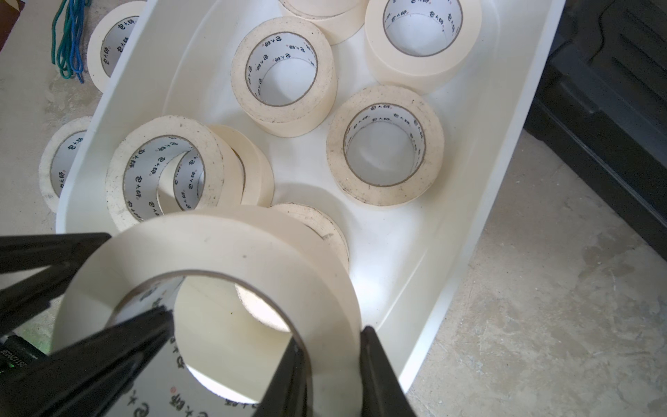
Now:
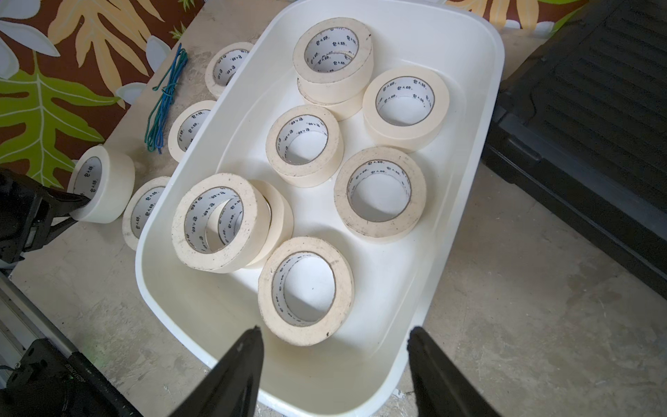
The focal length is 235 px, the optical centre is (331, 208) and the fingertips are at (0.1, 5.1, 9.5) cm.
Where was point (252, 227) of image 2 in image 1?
[219, 193]
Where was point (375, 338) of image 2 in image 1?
[373, 318]
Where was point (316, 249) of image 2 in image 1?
[305, 220]
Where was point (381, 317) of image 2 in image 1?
[381, 294]
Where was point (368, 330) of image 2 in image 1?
[365, 310]
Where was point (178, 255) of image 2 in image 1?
[120, 230]
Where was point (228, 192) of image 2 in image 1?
[181, 143]
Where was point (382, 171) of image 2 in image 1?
[386, 119]
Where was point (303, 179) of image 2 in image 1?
[285, 126]
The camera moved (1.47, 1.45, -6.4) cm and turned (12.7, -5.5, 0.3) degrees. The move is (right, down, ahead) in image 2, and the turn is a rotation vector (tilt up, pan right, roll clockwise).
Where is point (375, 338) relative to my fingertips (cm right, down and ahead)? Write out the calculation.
In image 1: (373, 318)
Lens distortion: small
Corrected for the turn = (373, 318) rotated by (-12.7, 5.5, -0.3) degrees = (406, 394)
Parallax in y = 394 - 338 = 56 px
Pixels from centre = 394 - 208 = 186 px
Depth = (focal length × move down - pixels from centre × move ahead) / parallax = (235 × 1.45 - 186 × (-6.4)) / 56 = (340.75 - (-1190.4)) / 56 = 1531.15 / 56 = 27.3 cm
Right of the camera ≈ 5.1 cm
Down from the camera ≈ 14.2 cm
From the fingertips = (right, down, depth) - fingertips = (5.1, 14.2, 27.3) - (0.1, 5.1, 9.5) = (5.0, 9.1, 17.8) cm
Between the fingers? no
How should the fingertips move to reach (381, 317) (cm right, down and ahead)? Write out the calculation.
In image 1: (381, 294)
Lens distortion: small
Corrected for the turn = (381, 294) rotated by (-12.7, 5.5, -0.3) degrees = (413, 363)
Parallax in y = 363 - 317 = 46 px
Pixels from centre = 363 - 208 = 155 px
Depth = (focal length × move down - pixels from centre × move ahead) / parallax = (235 × 1.45 - 155 × (-6.4)) / 46 = (340.75 - (-992)) / 46 = 1332.75 / 46 = 29.0 cm
Right of the camera ≈ 6.2 cm
Down from the camera ≈ 12.6 cm
From the fingertips = (right, down, depth) - fingertips = (6.2, 12.6, 29.0) - (0.1, 5.1, 9.5) = (6.1, 7.5, 19.5) cm
Between the fingers? no
